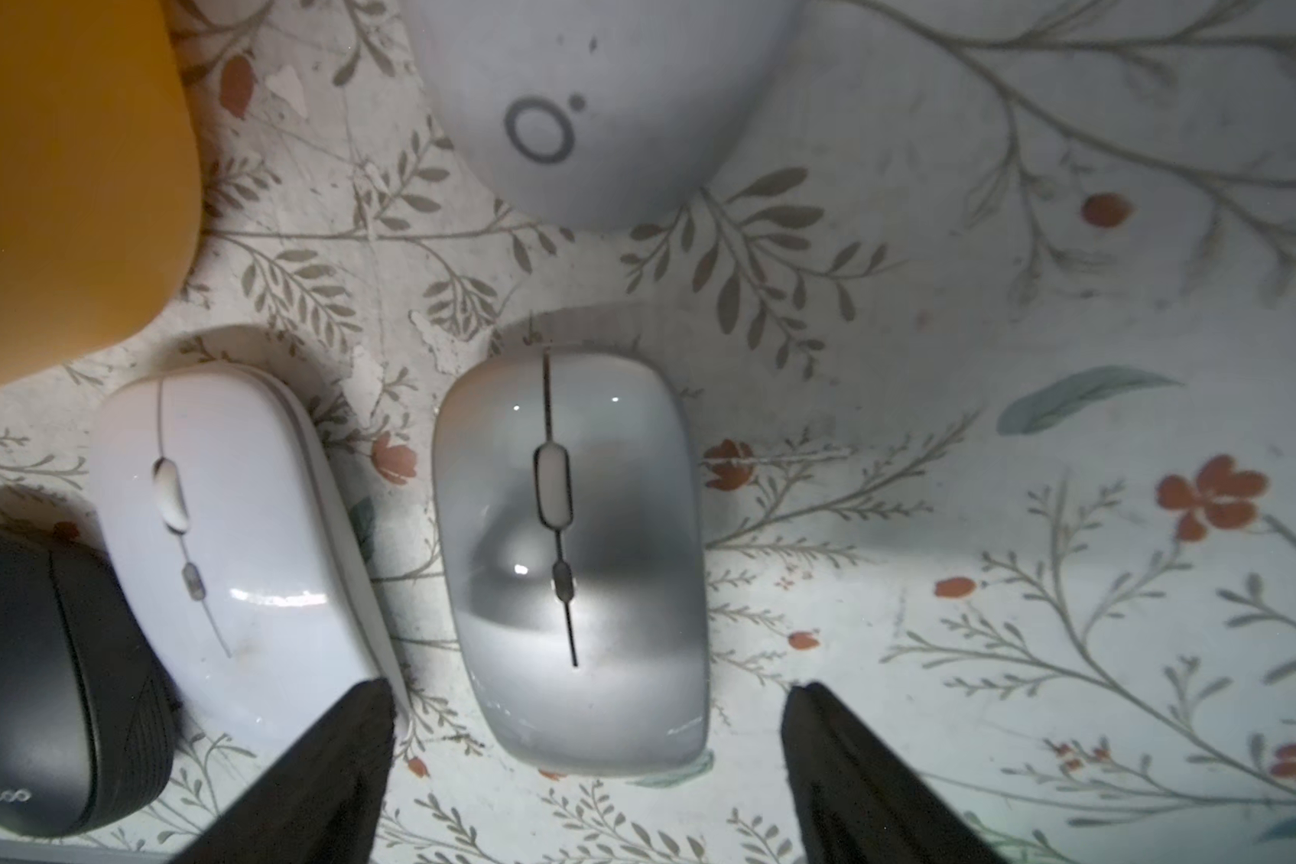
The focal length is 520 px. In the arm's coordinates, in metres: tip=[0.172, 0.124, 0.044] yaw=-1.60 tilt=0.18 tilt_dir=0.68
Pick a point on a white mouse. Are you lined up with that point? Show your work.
White mouse: at (225, 522)
Going straight down, the gripper lands at: (607, 636)
Error right in the image ≈ -0.087 m
Error up in the image ≈ 0.019 m
Image right, in the arm's axes = (cos(yaw), sin(yaw)) = (cos(-1.60), sin(-1.60)) = (-0.029, -1.000)
Image up, in the arm's axes = (-sin(yaw), cos(yaw)) = (1.000, -0.029)
Move = error right * image right + error up * image up = -0.087 * (-0.029, -1.000) + 0.019 * (1.000, -0.029) = (0.022, 0.086) m
Goal = tip + move = (0.172, 0.124) + (0.022, 0.086) = (0.194, 0.210) m
Distance to move = sqrt(0.022^2 + 0.086^2) = 0.089 m
Lined up (within 0.02 m)? 0.089 >= 0.02, so no
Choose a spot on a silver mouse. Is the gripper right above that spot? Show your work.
Silver mouse: at (562, 449)
Going straight down, the gripper lands at: (607, 636)
Error right in the image ≈ -0.010 m
Error up in the image ≈ 0.039 m
Image right, in the arm's axes = (cos(yaw), sin(yaw)) = (cos(-1.60), sin(-1.60)) = (-0.029, -1.000)
Image up, in the arm's axes = (-sin(yaw), cos(yaw)) = (1.000, -0.029)
Move = error right * image right + error up * image up = -0.010 * (-0.029, -1.000) + 0.039 * (1.000, -0.029) = (0.039, 0.009) m
Goal = tip + move = (0.172, 0.124) + (0.039, 0.009) = (0.211, 0.133) m
Distance to move = sqrt(0.039^2 + 0.009^2) = 0.040 m
Lined up (within 0.02 m)? 0.040 >= 0.02, so no
